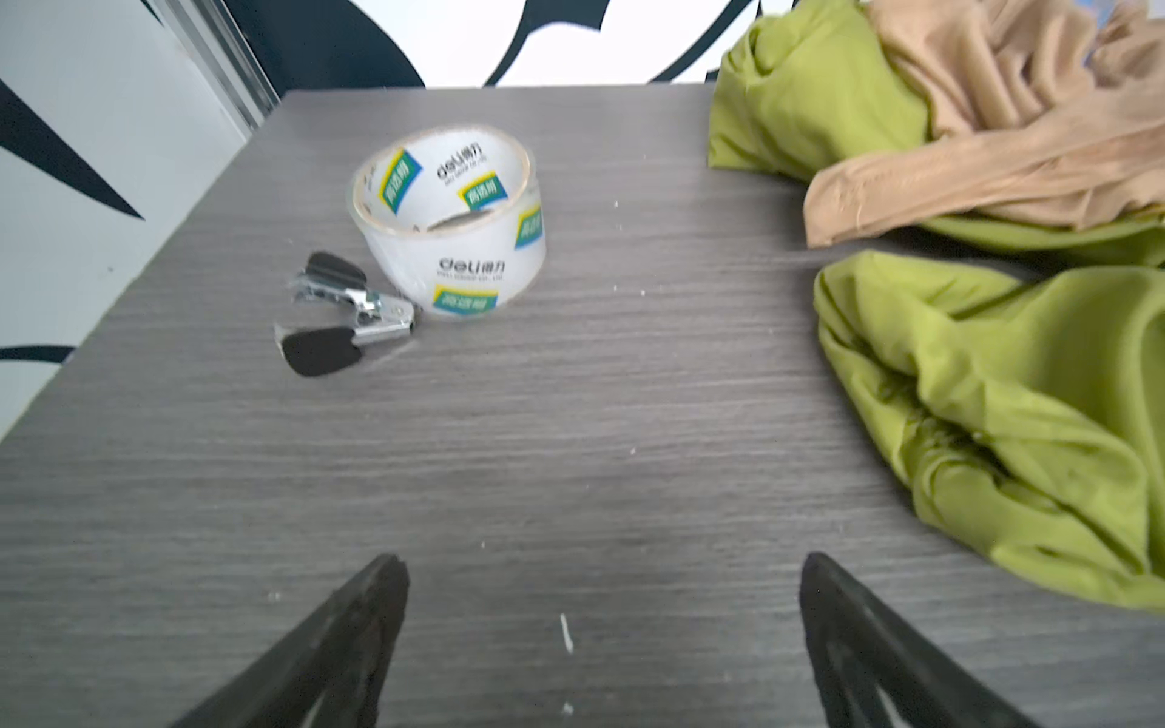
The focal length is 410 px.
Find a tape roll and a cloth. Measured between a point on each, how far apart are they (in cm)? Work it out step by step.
Tape roll: at (443, 195), depth ≈ 23.7 cm
Cloth: at (1001, 377), depth ≈ 13.1 cm
Difference across the image ≈ 23.9 cm
Depth difference = 23.7 - 13.1 = 10.6 cm
Straight-line distance = √(difference across the image² + depth difference²) = √(23.9² + 10.6²) = 26.1 cm
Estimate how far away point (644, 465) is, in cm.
16.4
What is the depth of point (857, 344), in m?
0.168
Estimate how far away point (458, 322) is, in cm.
20.7
